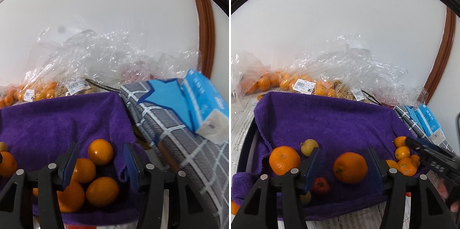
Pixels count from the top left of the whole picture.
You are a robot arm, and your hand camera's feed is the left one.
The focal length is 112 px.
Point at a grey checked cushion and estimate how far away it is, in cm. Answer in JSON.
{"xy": [181, 138], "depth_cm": 10.8}
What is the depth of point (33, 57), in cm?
30.9
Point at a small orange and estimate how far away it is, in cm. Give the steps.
Location: (100, 152)
Opposite edges: (91, 142), (110, 161)
Apparent span = √((110 - 91)² + (161 - 142)²) = 27 px
Physical span ≈ 3.3 cm
Depth = focal length · physical span / apparent span = 112 · 3.3 / 27 = 13.7 cm
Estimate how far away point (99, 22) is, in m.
0.256
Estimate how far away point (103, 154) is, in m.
0.126
